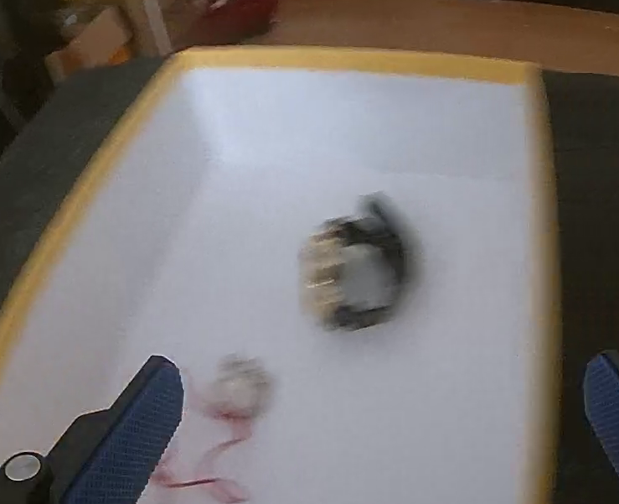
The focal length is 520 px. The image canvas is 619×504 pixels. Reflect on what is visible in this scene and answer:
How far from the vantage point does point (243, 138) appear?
0.388 metres

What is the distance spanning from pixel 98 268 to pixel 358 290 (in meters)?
0.162

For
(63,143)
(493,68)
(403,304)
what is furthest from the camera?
(63,143)

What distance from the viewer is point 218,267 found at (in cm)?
35.2

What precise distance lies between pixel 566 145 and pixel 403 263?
0.646 ft

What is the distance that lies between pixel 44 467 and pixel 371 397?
0.754 feet

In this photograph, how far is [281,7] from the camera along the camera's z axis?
1511mm

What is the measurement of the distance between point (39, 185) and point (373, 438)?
14.94 inches

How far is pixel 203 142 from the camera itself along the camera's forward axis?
389mm

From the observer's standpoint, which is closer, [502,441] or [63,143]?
[502,441]

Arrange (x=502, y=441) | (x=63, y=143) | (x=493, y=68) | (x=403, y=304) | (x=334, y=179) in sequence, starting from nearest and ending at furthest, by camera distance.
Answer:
(x=502, y=441), (x=493, y=68), (x=403, y=304), (x=334, y=179), (x=63, y=143)

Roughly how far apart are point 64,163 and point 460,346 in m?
0.394

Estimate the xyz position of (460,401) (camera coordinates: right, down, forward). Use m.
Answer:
(0.082, 0.085, 0.272)

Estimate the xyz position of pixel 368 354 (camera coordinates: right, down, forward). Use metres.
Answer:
(0.034, 0.061, 0.299)

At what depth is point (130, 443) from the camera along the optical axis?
0.089m

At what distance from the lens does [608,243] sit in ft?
1.049

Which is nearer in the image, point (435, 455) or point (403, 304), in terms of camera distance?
point (435, 455)

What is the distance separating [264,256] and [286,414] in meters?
0.114

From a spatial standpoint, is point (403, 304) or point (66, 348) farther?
point (403, 304)

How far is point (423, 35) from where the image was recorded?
51.30 inches

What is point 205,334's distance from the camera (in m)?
0.322

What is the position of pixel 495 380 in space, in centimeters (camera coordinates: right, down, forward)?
(10.4, 7.5, 27.5)

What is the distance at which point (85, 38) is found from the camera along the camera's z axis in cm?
102.2
